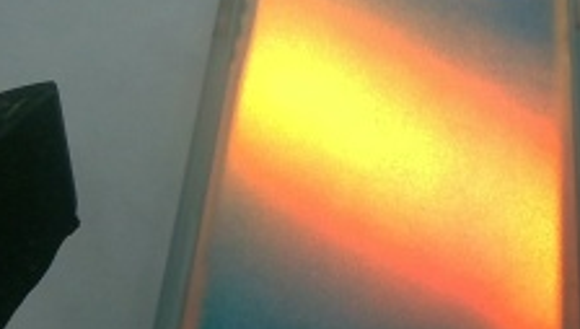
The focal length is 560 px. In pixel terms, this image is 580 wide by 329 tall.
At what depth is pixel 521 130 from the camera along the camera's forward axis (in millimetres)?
106

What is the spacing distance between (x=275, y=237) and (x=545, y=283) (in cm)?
4.9

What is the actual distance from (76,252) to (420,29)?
84mm

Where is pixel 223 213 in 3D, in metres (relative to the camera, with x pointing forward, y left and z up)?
(0.113, 0.013, -0.009)

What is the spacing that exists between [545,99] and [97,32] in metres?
0.100

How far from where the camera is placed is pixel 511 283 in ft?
0.326

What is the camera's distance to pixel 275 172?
0.113 metres

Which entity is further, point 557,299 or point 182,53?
point 182,53

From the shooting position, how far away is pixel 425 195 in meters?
0.106

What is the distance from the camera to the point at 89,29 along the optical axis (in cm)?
13.3

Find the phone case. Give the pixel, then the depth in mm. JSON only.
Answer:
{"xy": [407, 151], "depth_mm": 109}

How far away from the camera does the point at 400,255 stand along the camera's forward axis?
0.104 m

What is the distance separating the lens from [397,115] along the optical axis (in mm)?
112

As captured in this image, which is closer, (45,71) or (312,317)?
(312,317)

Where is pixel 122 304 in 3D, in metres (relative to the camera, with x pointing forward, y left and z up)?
(0.112, 0.032, -0.027)

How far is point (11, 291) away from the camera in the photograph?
0.074 m

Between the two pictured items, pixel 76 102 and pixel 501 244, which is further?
pixel 76 102
